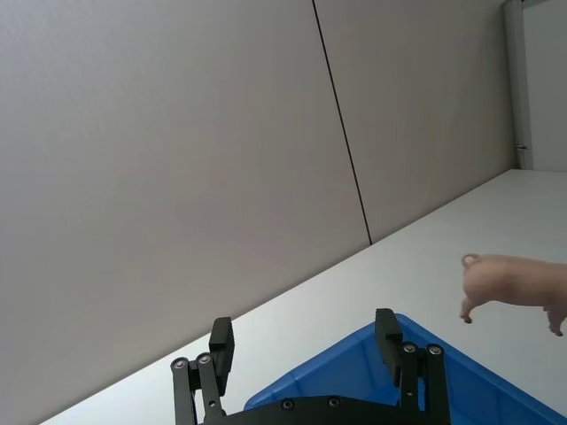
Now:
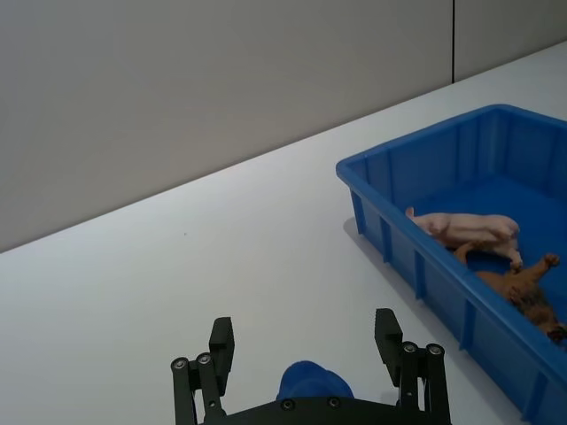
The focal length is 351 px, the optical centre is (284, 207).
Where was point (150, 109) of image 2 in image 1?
[65, 321]
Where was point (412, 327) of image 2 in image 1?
out of view
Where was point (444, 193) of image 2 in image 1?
hidden
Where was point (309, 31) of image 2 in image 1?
[227, 224]
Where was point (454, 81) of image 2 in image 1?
[371, 242]
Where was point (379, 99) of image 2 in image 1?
[304, 270]
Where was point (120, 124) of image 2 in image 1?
[30, 343]
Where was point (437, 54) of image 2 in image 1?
[350, 223]
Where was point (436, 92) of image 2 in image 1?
[356, 256]
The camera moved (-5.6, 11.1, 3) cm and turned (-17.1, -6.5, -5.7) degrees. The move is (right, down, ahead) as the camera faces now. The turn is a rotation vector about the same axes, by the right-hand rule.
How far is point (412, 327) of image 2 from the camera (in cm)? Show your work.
Same point in image 1: out of view, so can't triangulate
Estimated depth ~ 23.6 cm
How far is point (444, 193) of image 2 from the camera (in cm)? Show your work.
Same point in image 1: hidden, so can't triangulate
Estimated depth ~ 34.0 cm
